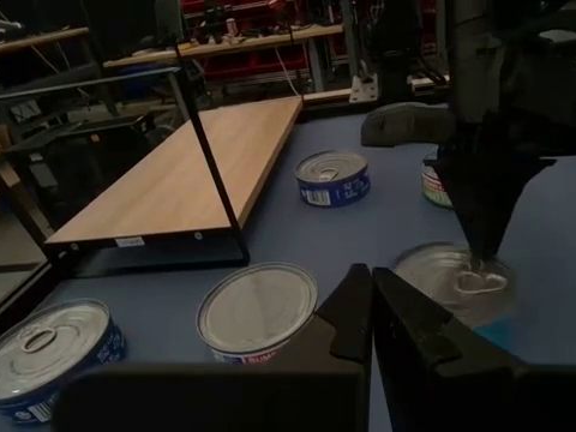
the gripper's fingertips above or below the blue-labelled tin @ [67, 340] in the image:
above
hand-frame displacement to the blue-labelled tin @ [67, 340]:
0.204 m left; 0.118 m down; 0.130 m forward
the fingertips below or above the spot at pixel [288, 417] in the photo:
above
